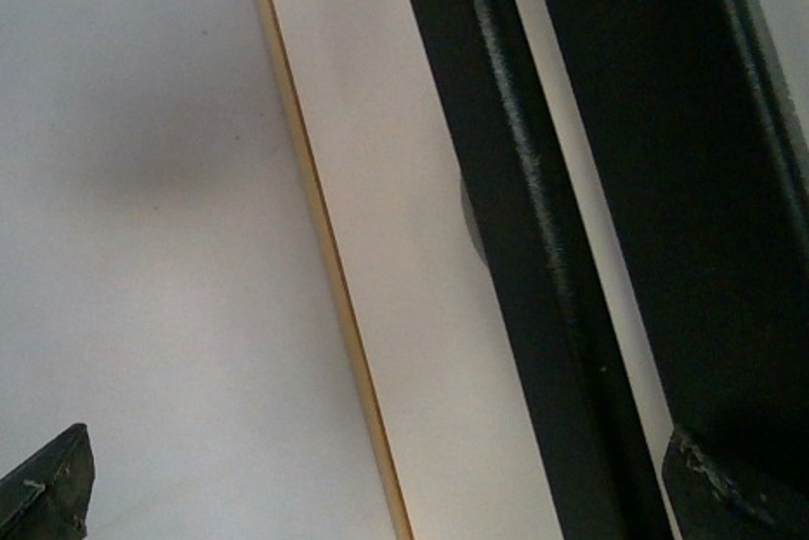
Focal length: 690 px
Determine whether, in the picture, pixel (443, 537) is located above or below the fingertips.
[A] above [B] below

B

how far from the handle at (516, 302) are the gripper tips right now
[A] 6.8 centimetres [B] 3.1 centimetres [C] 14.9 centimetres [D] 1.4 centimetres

B

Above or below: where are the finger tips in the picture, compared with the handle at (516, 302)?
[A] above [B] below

B

